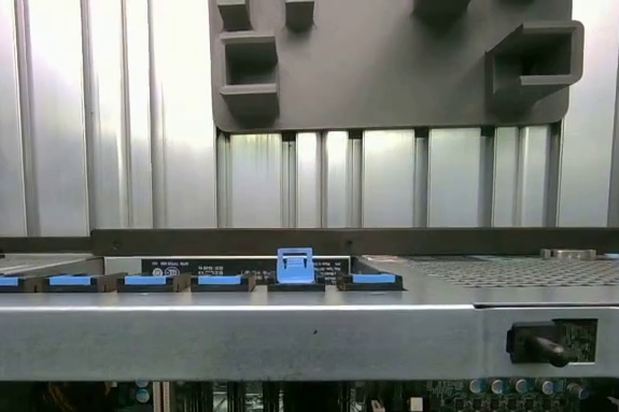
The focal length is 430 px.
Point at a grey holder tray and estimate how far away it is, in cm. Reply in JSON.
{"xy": [301, 65], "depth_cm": 24.8}
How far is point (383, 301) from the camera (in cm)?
9.7
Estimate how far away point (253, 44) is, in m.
0.213
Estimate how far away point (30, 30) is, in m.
0.251
